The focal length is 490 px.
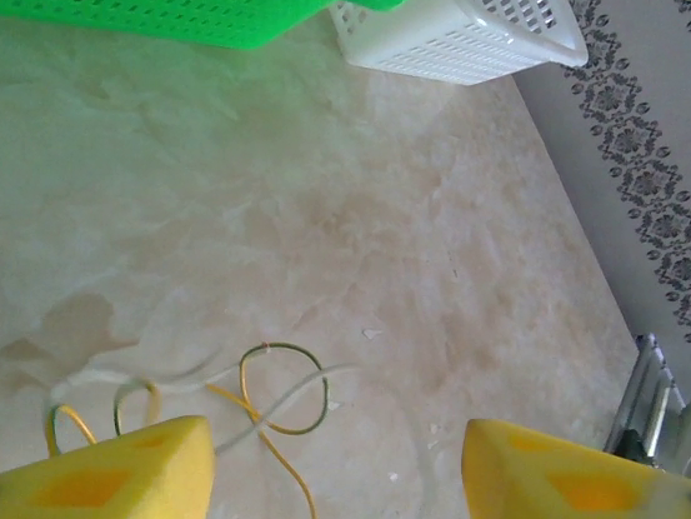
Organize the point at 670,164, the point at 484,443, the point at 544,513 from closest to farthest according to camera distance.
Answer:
the point at 544,513, the point at 484,443, the point at 670,164

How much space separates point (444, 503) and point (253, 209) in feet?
0.654

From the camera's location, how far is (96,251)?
19.1 cm

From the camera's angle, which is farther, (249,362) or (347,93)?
(347,93)

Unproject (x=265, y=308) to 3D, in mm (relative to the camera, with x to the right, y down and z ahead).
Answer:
(-39, 24, 240)

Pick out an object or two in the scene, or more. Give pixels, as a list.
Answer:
- cables (270, 390)

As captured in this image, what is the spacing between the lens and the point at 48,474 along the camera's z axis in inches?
2.67

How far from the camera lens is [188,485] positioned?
0.080 meters

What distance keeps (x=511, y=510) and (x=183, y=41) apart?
264 millimetres

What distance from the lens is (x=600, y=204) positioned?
66.5 cm

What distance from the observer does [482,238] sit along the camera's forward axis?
0.422 metres

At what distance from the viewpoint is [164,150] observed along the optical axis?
0.228m

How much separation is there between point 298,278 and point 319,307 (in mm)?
19

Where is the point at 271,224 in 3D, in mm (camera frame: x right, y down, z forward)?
(-39, -18, 260)

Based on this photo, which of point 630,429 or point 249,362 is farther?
point 630,429

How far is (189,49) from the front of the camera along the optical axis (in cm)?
25.9

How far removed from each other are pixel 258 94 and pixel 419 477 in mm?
237

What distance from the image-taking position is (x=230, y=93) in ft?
0.884
